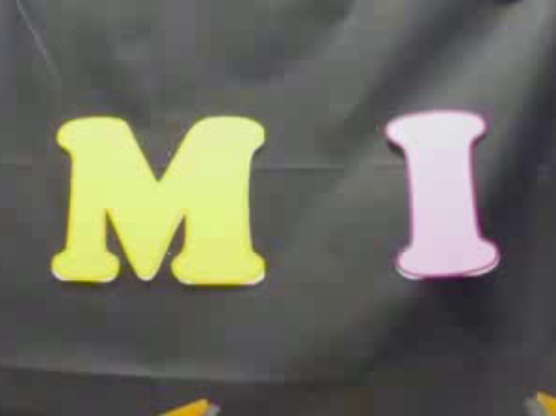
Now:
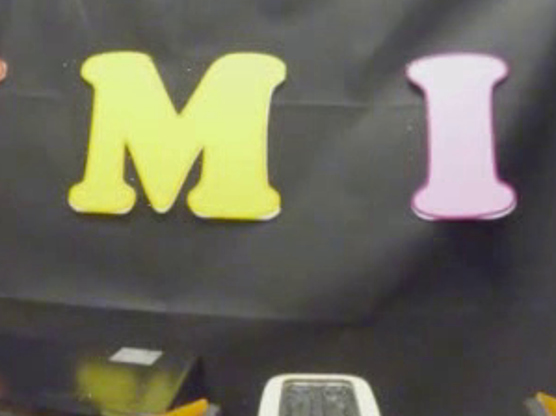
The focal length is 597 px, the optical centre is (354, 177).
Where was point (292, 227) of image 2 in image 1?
[278, 290]
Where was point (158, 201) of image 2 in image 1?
[143, 268]
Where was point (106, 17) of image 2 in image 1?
[80, 80]
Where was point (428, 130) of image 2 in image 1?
[409, 190]
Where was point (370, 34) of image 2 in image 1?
[348, 93]
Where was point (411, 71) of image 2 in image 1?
[390, 130]
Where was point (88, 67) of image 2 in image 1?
[64, 133]
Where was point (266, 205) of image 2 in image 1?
[251, 270]
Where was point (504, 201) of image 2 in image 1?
[487, 258]
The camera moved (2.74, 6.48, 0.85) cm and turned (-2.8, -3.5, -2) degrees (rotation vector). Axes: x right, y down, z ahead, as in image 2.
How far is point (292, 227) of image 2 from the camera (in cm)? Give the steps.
Match in image 1: (278, 290)
Lens distortion: too large to triangulate
Estimated depth ≈ 96.0 cm
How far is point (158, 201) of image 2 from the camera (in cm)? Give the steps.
Match in image 1: (143, 268)
Lens distortion: too large to triangulate
Estimated depth ≈ 94.3 cm
